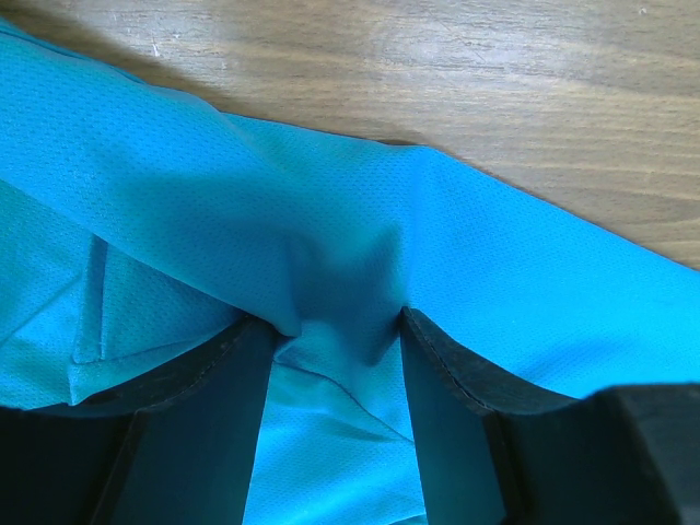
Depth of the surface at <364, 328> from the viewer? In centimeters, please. About 14.8 cm.
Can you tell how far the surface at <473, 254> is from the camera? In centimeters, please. About 14.8 cm.
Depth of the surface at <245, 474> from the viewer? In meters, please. About 0.111 m.
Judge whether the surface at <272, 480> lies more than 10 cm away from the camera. Yes.
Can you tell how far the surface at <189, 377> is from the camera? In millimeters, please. About 85 mm.
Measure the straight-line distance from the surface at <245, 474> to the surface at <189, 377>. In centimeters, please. About 4.1 cm.
